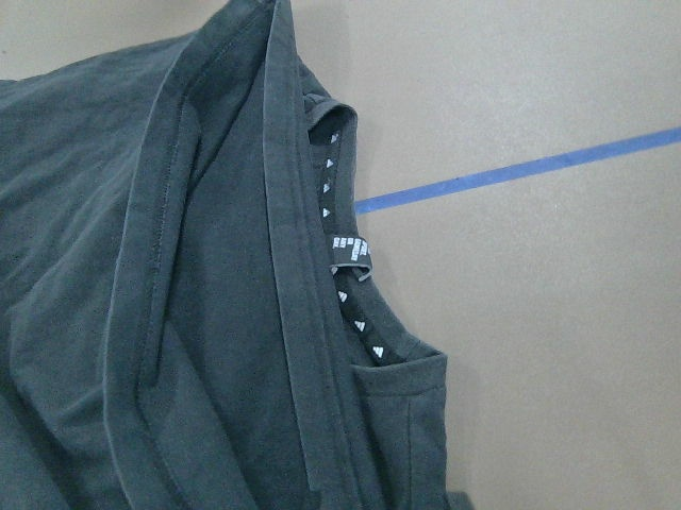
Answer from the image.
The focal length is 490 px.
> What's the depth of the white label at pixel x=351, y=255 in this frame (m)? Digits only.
0.278
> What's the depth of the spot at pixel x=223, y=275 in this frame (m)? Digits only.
0.291
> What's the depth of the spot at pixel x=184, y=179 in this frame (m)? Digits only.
0.328
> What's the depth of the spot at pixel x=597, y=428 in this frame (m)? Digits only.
0.222
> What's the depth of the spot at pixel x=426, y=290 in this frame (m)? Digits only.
0.272
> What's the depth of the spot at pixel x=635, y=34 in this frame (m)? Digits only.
0.326
